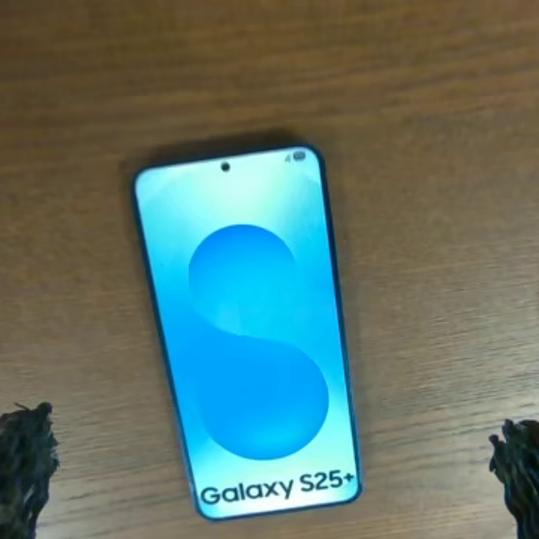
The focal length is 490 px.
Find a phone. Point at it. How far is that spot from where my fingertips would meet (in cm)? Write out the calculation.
Where the fingertips would meet: at (280, 442), depth ≈ 9.5 cm
Phone: at (232, 211), depth ≈ 19.4 cm
Forward = object depth - fingertip depth = 19.4 - 9.5 = 9.9 cm
Right of the fingertips ≈ -2.0 cm
Down from the fingertips ≈ -5.7 cm
Total distance = √(forward² + right² + down²) = √(9.9² + (-2.0)² + (-5.7)²) = 11.6 cm
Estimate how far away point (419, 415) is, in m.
0.222
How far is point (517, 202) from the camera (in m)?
0.206
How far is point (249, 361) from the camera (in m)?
0.205
